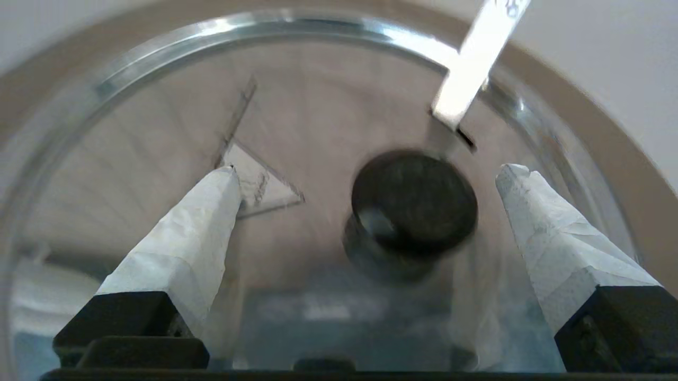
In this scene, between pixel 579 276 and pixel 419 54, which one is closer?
pixel 579 276

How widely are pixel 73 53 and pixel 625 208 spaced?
0.905ft

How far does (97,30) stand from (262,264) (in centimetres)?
15.7

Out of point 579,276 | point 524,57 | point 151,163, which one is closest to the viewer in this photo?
point 579,276

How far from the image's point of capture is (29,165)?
132 mm

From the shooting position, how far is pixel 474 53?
15.6 centimetres

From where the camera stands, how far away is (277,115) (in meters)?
0.17

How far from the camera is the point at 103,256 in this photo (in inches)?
4.89

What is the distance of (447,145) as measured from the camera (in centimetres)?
17.2

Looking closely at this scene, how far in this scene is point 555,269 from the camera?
10.0 centimetres

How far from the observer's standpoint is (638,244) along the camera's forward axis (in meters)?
0.15

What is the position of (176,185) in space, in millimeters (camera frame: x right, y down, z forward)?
(-68, -4, 144)

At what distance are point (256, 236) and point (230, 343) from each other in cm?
4.0

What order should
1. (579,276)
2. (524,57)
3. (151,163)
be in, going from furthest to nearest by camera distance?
(524,57)
(151,163)
(579,276)

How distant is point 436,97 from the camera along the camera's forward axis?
0.613ft

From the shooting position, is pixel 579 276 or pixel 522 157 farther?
pixel 522 157

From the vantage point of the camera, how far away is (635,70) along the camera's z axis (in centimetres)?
21.9

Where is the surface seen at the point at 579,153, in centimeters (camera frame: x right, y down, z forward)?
(11.9, -2.1, 17.0)

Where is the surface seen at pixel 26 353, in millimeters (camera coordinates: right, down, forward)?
(-95, 48, 104)

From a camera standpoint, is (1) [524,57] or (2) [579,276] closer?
(2) [579,276]

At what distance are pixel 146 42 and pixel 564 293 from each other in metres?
0.21

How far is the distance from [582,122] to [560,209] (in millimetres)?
111

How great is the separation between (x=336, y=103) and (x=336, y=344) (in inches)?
4.42
